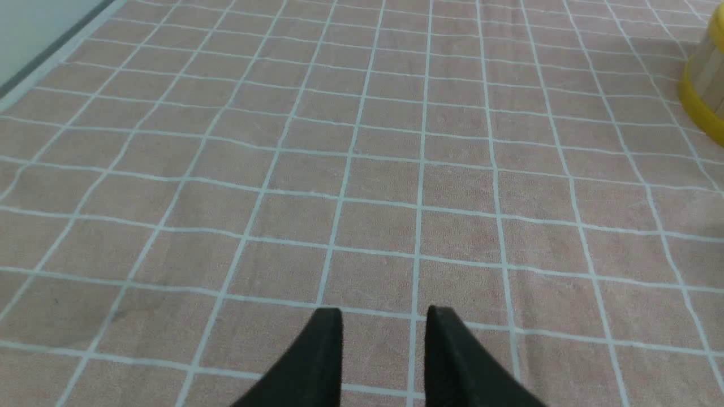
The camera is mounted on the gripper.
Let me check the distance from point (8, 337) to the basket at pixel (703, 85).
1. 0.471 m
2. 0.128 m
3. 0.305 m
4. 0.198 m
1.
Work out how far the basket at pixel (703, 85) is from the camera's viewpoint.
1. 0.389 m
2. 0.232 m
1.
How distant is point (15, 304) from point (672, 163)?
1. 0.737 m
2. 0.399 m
2.
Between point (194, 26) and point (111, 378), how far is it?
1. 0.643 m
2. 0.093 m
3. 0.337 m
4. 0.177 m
3.
